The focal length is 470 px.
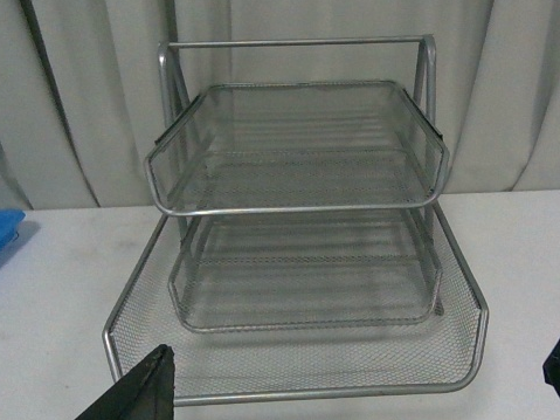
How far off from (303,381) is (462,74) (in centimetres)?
50.5

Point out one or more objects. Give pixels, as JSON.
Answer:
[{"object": "rack", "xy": [297, 190]}]

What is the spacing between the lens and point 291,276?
565 millimetres

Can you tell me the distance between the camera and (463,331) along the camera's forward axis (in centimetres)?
30.2

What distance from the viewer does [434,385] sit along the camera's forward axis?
0.280 m

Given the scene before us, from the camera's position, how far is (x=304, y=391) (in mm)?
286

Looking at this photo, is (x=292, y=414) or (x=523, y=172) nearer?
(x=292, y=414)

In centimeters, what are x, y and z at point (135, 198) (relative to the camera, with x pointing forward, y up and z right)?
(74.5, 1.7, -22.6)

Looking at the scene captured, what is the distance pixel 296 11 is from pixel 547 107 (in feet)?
1.216

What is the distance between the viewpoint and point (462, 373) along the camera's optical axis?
0.917ft

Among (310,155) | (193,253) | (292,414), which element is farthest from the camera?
(310,155)

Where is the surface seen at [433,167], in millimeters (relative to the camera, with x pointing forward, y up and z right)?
(417, 38, 139)

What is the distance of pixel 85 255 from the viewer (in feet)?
2.124

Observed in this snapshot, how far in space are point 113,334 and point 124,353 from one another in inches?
0.63

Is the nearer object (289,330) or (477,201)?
(289,330)

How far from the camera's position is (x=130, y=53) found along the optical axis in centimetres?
61.9

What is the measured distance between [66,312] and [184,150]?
0.231m

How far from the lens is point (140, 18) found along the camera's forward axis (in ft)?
1.962
